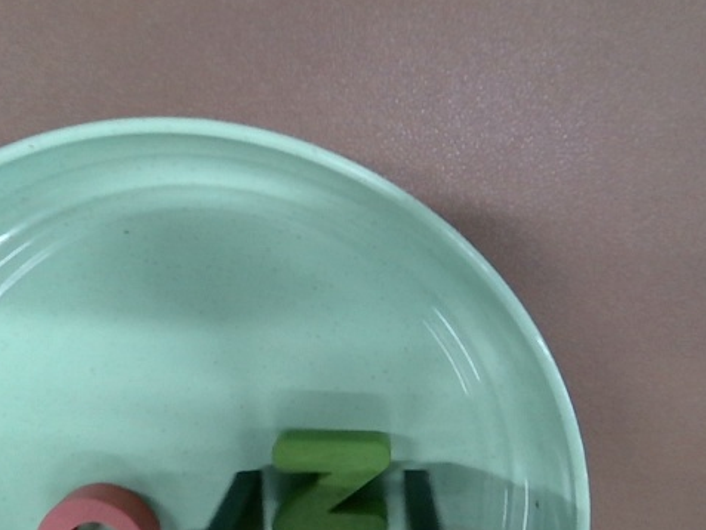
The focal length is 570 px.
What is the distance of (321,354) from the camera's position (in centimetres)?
15.2

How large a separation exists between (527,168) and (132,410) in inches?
4.91

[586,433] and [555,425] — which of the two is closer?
[555,425]

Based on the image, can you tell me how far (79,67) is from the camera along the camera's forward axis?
5.89 inches

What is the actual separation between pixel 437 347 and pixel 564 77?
7.6cm

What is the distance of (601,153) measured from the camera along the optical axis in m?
0.146

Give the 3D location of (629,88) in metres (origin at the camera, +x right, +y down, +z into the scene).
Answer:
(0.070, -0.045, 0.144)

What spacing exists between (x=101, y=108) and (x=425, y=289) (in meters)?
0.095

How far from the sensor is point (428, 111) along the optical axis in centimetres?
14.7

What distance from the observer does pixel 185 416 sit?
6.17 inches

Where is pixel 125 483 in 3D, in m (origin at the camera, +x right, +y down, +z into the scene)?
(-0.064, 0.062, 0.160)

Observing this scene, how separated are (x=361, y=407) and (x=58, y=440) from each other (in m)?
0.085

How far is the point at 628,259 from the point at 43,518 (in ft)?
0.584

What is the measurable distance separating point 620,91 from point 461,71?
0.041 meters

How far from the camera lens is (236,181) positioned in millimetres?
141

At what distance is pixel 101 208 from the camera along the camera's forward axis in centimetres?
14.7

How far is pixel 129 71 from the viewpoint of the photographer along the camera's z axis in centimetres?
14.9

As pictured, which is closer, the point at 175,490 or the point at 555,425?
the point at 555,425

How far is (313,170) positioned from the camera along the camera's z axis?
12.9 cm

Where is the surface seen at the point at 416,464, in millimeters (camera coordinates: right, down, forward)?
(17, 54, 154)

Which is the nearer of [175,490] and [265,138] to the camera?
[265,138]
